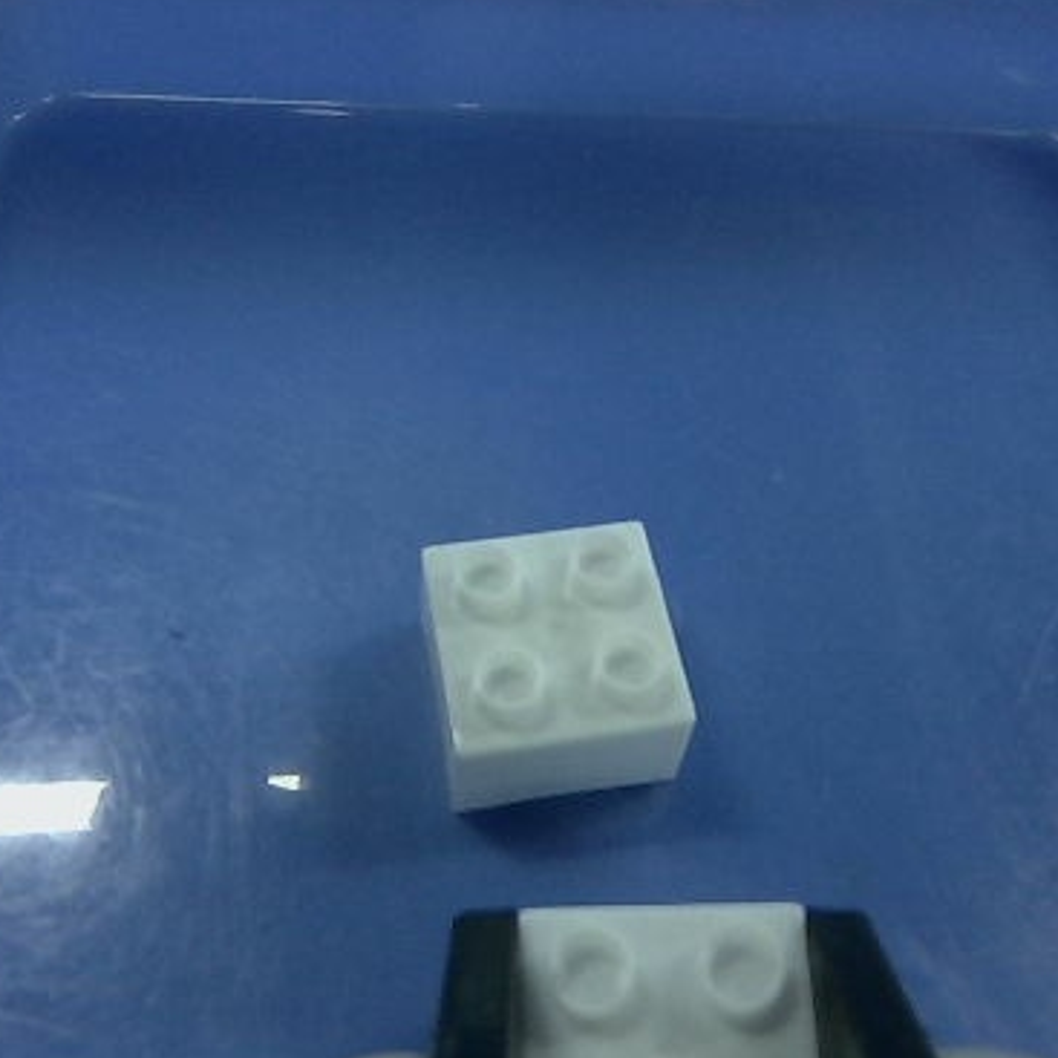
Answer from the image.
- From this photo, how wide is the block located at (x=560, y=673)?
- 0.032 m
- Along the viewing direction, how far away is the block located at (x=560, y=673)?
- The camera is 0.176 m from the block located at (x=560, y=673).
